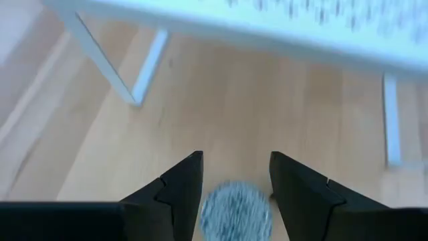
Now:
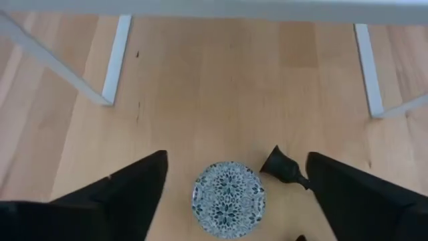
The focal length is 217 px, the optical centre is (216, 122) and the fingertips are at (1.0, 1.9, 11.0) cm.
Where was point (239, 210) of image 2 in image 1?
[244, 233]
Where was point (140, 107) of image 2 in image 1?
[163, 112]
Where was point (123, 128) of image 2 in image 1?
[144, 130]
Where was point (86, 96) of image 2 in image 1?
[117, 91]
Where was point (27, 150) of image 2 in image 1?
[52, 134]
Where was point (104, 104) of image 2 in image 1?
[132, 103]
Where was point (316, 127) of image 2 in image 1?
[331, 162]
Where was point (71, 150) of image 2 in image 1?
[92, 141]
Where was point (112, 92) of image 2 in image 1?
[141, 94]
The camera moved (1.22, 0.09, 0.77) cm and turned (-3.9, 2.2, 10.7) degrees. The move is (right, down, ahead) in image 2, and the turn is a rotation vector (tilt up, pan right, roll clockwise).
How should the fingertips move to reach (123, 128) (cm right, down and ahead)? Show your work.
Same point in image 1: (144, 130)
Lens distortion: small
Corrected for the turn = (144, 130) rotated by (3.9, -2.2, -10.7) degrees = (136, 129)
Parallax in x = 136 - 123 = 13 px
Pixels from centre = 136 - 216 = -80 px
Depth = (focal length * move right - pixels from centre * move ahead) / parallax = (217 * 1.22 - (-80) * 0.77) / 13 = (264.74 - (-61.6)) / 13 = 326.34 / 13 = 25.1 cm
Right of the camera = (x - centre x) * depth / focal length = (123 - 216) * 25.1 / 217 = -10.8 cm
Down from the camera = (y - centre y) * depth / focal length = (128 - 122) * 25.1 / 217 = 0.7 cm
From the fingertips = (right, down, depth) - fingertips = (-10.8, 0.7, 25.1) - (1.0, 1.9, 11.0) = (-11.8, -1.2, 14.1) cm
Would closing now pinch that exact spot? no
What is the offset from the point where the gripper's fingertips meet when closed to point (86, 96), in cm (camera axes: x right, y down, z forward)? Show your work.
Same point in image 1: (117, 91)
Lens distortion: small
Corrected for the turn = (117, 91) rotated by (3.9, -2.2, -10.7) degrees = (100, 95)
Parallax in x = 100 - 86 = 14 px
Pixels from centre = 100 - 216 = -116 px
Depth = (focal length * move right - pixels from centre * move ahead) / parallax = (217 * 1.22 - (-116) * 0.77) / 14 = (264.74 - (-89.32)) / 14 = 354.06 / 14 = 25.3 cm
Right of the camera = (x - centre x) * depth / focal length = (86 - 216) * 25.3 / 217 = -15.2 cm
Down from the camera = (y - centre y) * depth / focal length = (96 - 122) * 25.3 / 217 = -3.0 cm
From the fingertips = (right, down, depth) - fingertips = (-15.2, -3.0, 25.3) - (1.0, 1.9, 11.0) = (-16.2, -4.9, 14.3) cm
Would closing now pinch that exact spot? no
